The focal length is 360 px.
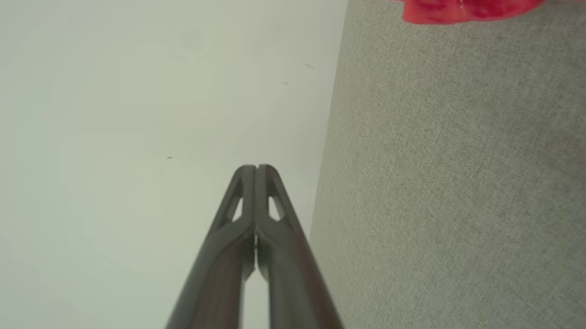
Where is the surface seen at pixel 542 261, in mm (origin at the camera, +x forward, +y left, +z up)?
(154, -102, -39)

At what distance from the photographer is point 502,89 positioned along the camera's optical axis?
0.169 meters

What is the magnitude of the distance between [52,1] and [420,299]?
0.554 m

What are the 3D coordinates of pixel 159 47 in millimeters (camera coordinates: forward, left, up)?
(505, 199, 175)

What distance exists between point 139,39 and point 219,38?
0.384ft

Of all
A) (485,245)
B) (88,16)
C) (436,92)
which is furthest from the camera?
(88,16)

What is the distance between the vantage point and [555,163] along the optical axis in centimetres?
14.5

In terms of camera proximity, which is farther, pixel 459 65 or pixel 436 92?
pixel 436 92

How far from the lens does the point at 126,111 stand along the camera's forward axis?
20.99 inches

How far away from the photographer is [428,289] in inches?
9.37

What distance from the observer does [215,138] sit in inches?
23.39

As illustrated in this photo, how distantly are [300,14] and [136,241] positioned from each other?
486mm

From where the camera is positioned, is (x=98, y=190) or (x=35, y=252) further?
(x=35, y=252)

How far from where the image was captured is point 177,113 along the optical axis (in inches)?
22.10

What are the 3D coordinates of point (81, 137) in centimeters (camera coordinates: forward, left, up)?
(54.2, 33.7, 4.3)

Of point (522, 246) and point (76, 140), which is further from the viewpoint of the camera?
point (76, 140)

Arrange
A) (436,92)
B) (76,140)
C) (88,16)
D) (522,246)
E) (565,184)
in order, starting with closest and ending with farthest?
(565,184) → (522,246) → (436,92) → (88,16) → (76,140)

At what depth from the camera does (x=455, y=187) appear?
0.675ft

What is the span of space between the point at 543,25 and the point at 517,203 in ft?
0.251

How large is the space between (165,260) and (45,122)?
1.038 feet

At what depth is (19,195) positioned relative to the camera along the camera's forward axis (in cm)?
60.7

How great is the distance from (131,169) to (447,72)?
0.515 meters

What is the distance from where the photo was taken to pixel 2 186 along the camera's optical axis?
1.953 ft
